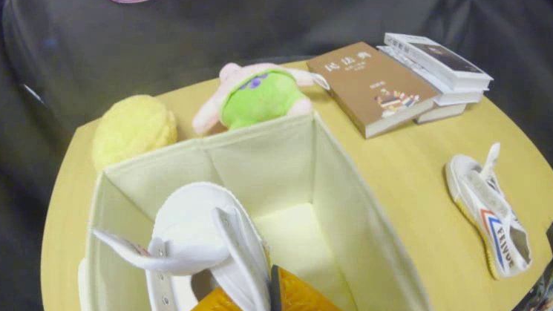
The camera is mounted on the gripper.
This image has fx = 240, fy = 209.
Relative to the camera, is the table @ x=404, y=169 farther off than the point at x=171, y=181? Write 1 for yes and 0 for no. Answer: 1
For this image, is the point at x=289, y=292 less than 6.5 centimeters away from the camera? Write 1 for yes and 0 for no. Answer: 0
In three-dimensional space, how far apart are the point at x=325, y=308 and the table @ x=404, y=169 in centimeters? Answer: 34.3 centimeters
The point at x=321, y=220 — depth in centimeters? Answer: 28.6 centimeters
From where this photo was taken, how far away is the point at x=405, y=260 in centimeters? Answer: 12.1 centimeters
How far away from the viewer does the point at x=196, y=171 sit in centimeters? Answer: 22.6 centimeters
